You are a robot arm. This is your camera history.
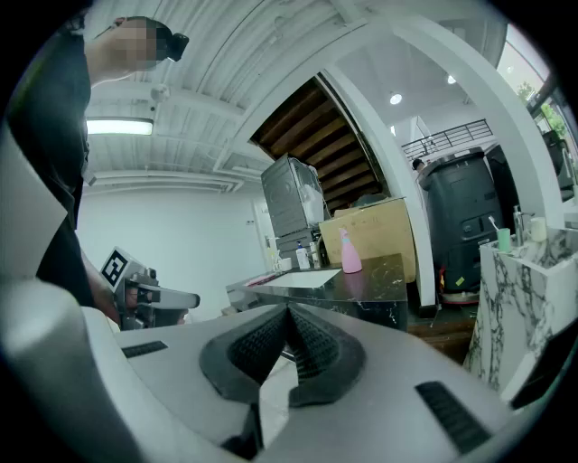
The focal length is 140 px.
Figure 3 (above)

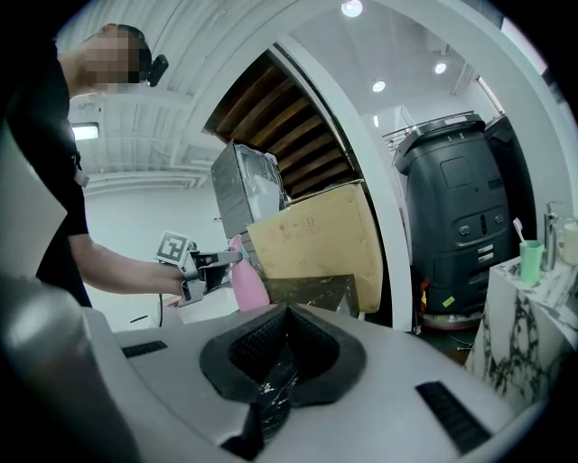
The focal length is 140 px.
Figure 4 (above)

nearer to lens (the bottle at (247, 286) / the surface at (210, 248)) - The bottle at (247, 286).
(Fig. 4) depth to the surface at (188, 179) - 2.08 m.
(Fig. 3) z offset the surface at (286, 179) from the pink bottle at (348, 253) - 0.82 m.
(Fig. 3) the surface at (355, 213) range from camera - 0.72 m.
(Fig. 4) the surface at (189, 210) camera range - 2.31 m.
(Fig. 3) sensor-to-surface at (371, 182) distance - 2.19 m.
